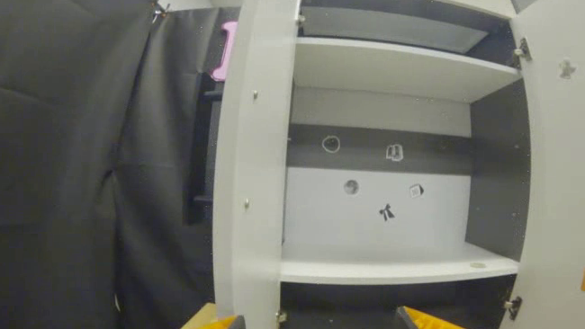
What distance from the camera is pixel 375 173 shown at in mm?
669

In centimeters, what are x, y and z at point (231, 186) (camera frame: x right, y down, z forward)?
(-3.9, 1.6, 18.2)

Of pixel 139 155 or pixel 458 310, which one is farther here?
pixel 139 155

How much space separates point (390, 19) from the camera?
59.1 cm

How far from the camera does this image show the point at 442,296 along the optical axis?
620mm

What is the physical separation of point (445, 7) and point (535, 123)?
350 millimetres

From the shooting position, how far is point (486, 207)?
56.0 centimetres

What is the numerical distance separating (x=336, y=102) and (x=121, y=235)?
73.9 cm

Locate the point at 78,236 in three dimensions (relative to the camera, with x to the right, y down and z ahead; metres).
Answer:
(-0.642, 0.235, 0.656)

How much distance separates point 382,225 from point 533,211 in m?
0.359

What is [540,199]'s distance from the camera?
37.9 cm

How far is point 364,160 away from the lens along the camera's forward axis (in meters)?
0.674

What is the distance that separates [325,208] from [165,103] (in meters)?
0.548

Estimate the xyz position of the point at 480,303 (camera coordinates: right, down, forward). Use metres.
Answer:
(0.435, 0.371, 0.493)

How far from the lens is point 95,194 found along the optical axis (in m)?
0.695

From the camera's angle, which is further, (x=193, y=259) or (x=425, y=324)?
(x=193, y=259)

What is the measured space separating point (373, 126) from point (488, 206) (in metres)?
0.361

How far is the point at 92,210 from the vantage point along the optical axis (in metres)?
0.686

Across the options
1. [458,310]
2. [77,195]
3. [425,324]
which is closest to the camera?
[425,324]

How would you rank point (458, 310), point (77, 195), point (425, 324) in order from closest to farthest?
1. point (425, 324)
2. point (458, 310)
3. point (77, 195)

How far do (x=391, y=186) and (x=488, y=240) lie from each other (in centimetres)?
28.4

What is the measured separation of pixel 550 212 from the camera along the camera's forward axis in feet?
1.140

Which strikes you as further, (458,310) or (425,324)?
(458,310)
